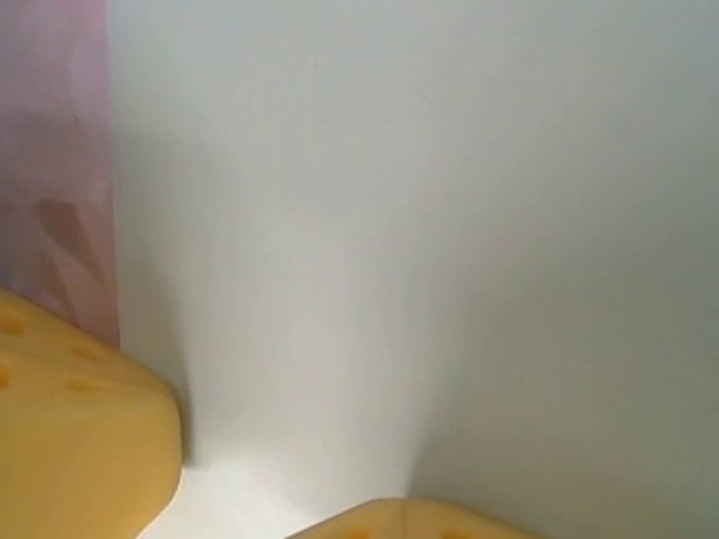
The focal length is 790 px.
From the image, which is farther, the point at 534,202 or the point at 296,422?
the point at 296,422

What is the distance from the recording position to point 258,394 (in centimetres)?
10.1

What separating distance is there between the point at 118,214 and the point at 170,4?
0.096 feet

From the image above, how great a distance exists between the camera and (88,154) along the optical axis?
10.7 centimetres

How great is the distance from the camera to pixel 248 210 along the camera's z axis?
0.094 m

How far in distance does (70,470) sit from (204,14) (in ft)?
0.177

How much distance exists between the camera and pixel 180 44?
0.093m

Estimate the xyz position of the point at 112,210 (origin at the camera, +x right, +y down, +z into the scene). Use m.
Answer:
(-0.033, -0.008, 0.107)

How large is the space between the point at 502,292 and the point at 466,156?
14 mm

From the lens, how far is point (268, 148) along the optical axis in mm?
90

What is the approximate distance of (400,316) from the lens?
8.6 cm

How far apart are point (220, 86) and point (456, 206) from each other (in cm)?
3.2

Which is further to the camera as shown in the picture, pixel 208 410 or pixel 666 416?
pixel 208 410

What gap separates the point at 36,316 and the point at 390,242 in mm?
59

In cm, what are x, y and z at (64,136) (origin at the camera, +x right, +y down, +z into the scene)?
(-4.0, -1.8, 10.9)

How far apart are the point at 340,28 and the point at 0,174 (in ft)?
0.209

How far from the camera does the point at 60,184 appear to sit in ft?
0.366

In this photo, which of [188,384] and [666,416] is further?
[188,384]

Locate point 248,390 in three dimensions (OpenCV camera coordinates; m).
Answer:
(-0.014, 0.015, 0.102)

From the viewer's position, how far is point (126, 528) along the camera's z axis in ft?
0.337

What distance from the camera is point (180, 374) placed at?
10.8cm
